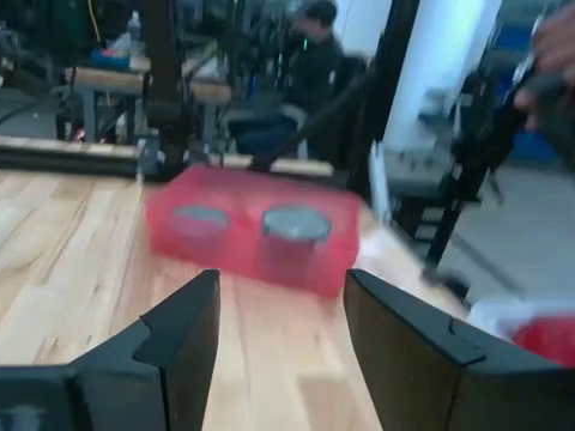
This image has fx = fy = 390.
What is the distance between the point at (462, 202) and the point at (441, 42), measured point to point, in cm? around 339.3 centimetres
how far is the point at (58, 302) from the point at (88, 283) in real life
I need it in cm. around 4.0 centimetres
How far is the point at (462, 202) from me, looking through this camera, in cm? around 84.3 centimetres
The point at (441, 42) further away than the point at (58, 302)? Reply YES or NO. YES
